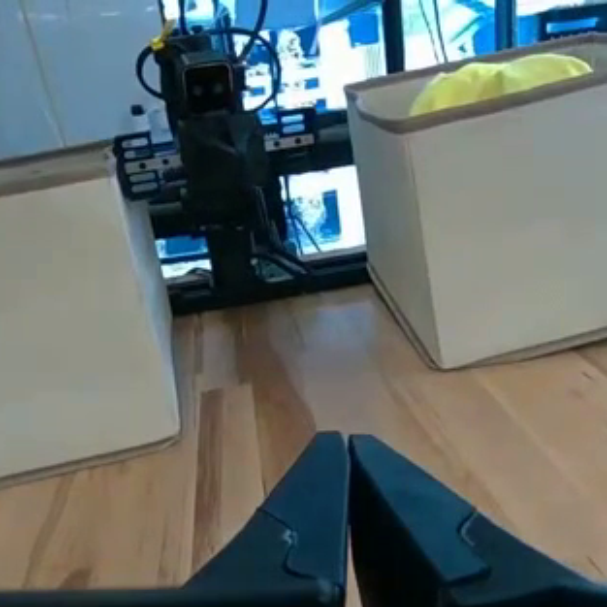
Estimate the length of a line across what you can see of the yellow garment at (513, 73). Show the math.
True size: about 13.1 cm
Opposite edges: (417, 96), (578, 58)
Size in pixels = sqrt((578 - 417)^2 + (96 - 58)^2) = 165 px
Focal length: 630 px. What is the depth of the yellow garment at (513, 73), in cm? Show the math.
Distance from the camera = focal length * true size / size in pixels = 630 * 13.1 / 165 = 50.0 cm
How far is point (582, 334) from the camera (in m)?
0.53
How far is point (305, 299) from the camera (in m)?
0.76
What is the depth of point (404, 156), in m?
0.45
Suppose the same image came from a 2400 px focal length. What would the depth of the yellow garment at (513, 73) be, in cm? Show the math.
Distance from the camera = focal length * true size / size in pixels = 2400 * 13.1 / 165 = 190.5 cm
